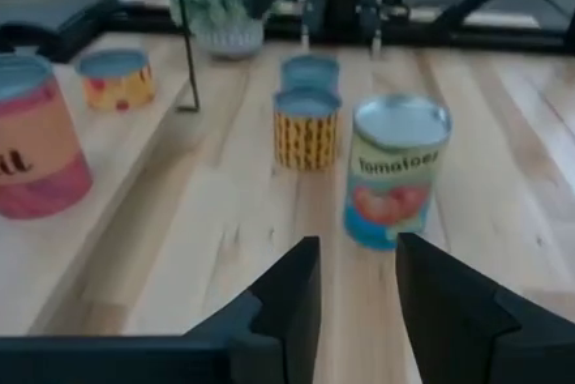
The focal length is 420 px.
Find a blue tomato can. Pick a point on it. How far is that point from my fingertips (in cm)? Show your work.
Where the fingertips would meet: pixel (357, 253), depth ≈ 11.0 cm
Blue tomato can: pixel (397, 169), depth ≈ 27.6 cm
Ahead = object depth - fingertip depth = 27.6 - 11.0 = 16.6 cm
Right of the fingertips ≈ 4.1 cm
Down from the fingertips ≈ -2.6 cm
Distance = √(ahead² + right² + down²) = √(16.6² + 4.1² + (-2.6)²) = 17.3 cm
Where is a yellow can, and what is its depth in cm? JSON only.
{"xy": [307, 127], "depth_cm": 36.7}
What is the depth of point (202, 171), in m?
0.388
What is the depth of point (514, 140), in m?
0.451
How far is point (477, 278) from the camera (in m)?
0.078
